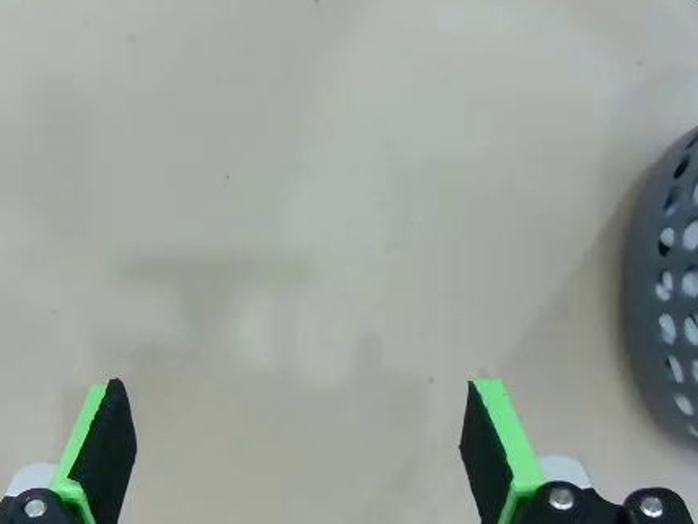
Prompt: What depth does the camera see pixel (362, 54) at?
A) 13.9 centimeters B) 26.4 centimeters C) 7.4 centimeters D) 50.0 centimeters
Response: B)

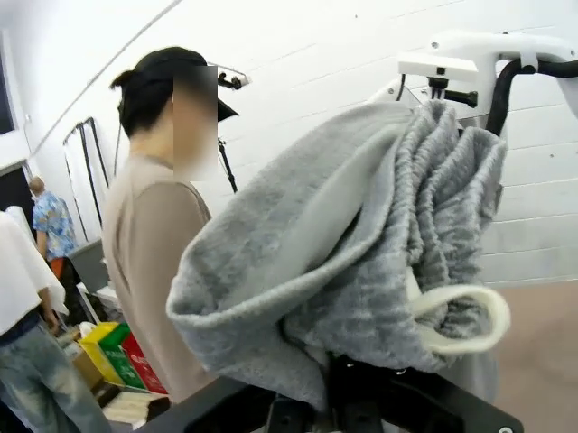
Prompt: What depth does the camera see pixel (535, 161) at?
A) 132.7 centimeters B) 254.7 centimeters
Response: A)

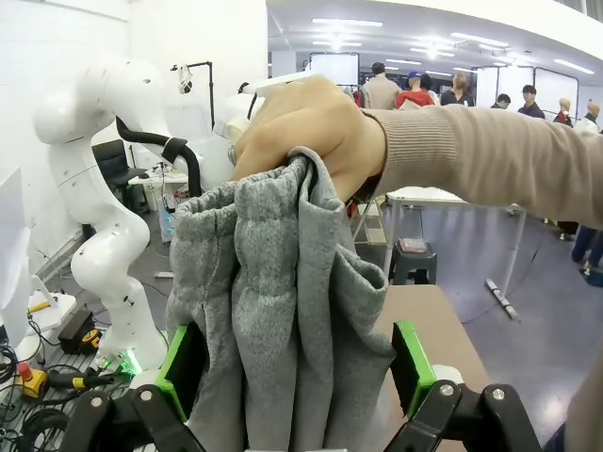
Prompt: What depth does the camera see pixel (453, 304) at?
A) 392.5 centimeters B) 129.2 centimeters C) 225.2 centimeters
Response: C)

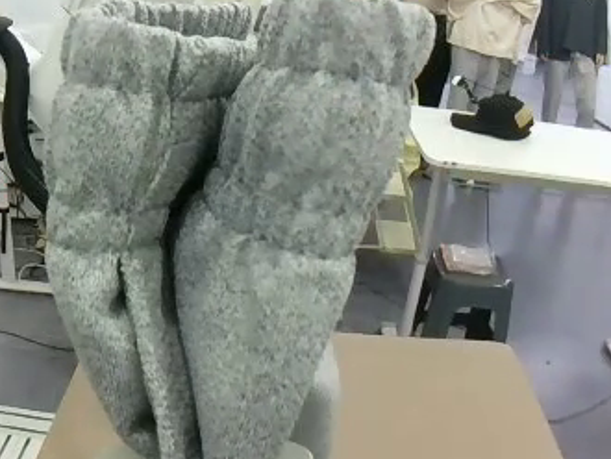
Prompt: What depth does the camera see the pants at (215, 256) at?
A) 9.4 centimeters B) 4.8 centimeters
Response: A)

